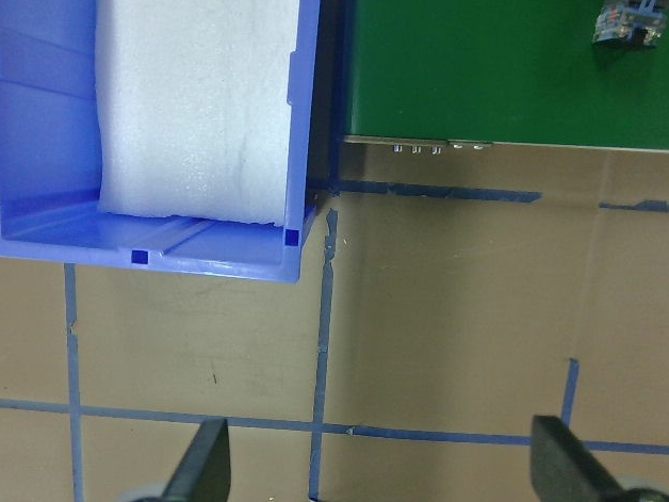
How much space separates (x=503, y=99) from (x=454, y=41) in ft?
0.18

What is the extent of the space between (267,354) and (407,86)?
0.896 ft

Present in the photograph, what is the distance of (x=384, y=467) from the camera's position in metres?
0.49

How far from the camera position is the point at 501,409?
0.48 metres

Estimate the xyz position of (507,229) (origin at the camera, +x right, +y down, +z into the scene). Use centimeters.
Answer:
(15.5, -1.9, 44.1)

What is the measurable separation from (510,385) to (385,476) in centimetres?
15.6

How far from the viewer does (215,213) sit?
41.0 centimetres

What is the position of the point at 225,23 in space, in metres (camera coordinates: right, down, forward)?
(-0.084, -0.176, 0.381)

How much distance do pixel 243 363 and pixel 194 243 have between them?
0.568ft

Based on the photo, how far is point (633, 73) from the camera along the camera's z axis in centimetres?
34.6

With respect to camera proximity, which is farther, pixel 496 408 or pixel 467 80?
pixel 496 408

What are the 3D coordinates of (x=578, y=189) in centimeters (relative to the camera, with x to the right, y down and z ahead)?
(21.6, -5.5, 43.2)

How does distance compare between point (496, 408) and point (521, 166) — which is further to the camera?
point (496, 408)

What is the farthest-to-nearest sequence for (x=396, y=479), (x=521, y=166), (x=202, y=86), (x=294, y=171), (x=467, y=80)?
(x=396, y=479) → (x=521, y=166) → (x=202, y=86) → (x=467, y=80) → (x=294, y=171)

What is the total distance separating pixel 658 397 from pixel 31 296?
60.6 centimetres

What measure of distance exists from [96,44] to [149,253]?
0.635 feet

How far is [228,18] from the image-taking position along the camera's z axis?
380mm

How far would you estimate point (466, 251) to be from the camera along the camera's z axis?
446 millimetres

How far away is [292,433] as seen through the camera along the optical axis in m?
0.49

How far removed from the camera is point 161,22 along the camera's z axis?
38.2cm

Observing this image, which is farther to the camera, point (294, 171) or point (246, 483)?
point (246, 483)

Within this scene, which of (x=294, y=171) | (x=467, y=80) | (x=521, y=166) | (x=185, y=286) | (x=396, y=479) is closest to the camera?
(x=294, y=171)

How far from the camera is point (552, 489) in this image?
13.0 cm
